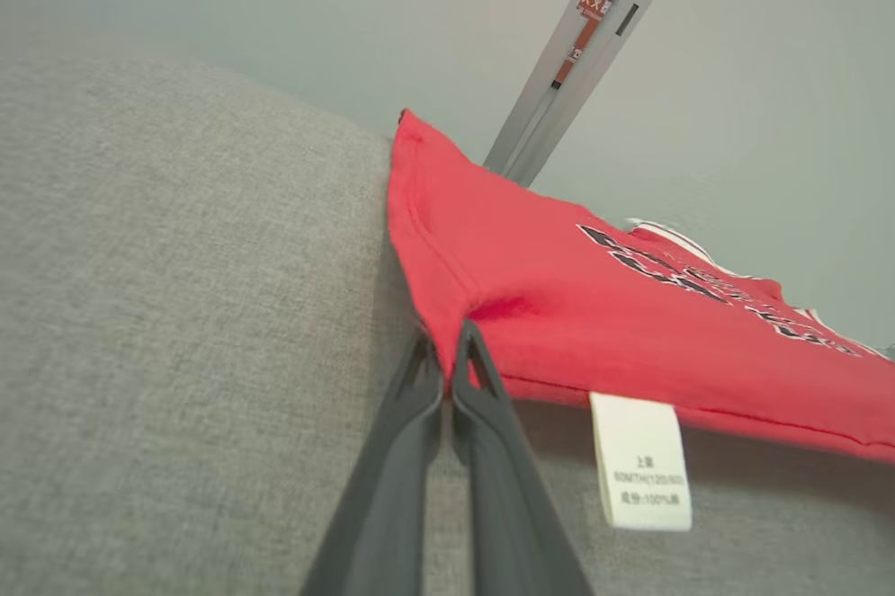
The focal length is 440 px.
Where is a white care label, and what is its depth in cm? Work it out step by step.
Location: (645, 493)
Edges: (634, 400), (649, 529)
Apparent size = sqrt((649 - 634)^2 + (529 - 400)^2) = 130 px
Physical size ≈ 3.1 cm
Depth = focal length * physical size / apparent size = 440 * 3.1 / 130 = 10.5 cm
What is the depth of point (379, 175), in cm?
24.6
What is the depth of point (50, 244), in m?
0.13
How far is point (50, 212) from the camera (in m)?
0.14
